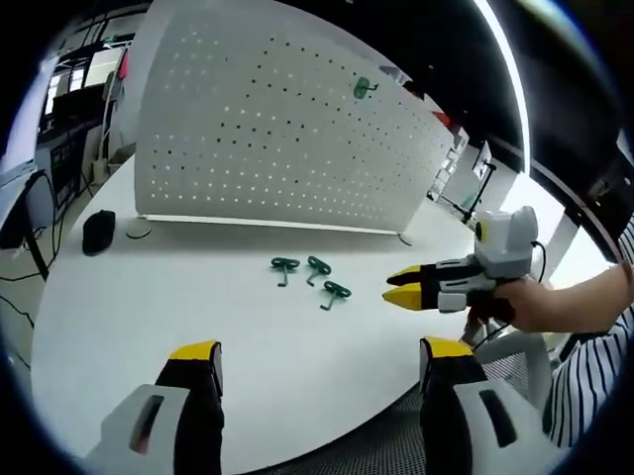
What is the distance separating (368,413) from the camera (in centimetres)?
17.5

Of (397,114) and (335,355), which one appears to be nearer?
(335,355)

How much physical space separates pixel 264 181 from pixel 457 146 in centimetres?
485.8

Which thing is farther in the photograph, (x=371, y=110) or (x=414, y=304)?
(x=371, y=110)

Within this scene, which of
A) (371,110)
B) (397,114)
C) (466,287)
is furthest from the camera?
(397,114)

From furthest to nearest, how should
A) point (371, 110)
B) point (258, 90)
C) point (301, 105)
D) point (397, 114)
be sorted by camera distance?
point (397, 114) > point (371, 110) > point (301, 105) > point (258, 90)

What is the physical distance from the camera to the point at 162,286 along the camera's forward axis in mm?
209

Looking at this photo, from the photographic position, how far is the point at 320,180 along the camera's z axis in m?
0.398

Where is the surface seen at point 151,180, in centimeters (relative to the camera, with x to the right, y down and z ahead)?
(-27.1, -10.3, 24.6)

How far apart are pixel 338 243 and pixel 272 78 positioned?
13.67 inches

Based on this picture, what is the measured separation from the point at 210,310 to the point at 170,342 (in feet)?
0.220

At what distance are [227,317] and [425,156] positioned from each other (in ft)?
1.853

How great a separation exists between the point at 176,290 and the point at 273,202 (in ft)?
0.777

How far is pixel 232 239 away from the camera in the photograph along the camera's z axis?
0.336m

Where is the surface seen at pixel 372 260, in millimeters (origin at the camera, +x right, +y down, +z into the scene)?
(118, 36, 450)

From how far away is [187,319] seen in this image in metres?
0.195

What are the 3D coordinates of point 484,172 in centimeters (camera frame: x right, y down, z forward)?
(182.2, -79.0, 166.6)

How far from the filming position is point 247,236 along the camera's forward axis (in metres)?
0.359

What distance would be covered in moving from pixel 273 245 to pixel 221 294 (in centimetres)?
14.4

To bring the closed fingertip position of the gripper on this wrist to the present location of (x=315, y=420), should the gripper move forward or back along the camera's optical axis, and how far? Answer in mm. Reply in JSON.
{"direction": "forward", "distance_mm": 32}

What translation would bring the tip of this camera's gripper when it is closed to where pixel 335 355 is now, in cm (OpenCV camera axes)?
(2.3, 8.6, 10.7)

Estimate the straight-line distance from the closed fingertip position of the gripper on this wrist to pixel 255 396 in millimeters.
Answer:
120

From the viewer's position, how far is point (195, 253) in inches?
10.93

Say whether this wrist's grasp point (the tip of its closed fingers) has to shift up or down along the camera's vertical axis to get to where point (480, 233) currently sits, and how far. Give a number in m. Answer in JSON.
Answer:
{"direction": "up", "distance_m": 0.063}

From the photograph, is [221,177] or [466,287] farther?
[221,177]

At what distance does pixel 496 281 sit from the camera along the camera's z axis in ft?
0.515

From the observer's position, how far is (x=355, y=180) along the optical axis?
0.433 meters
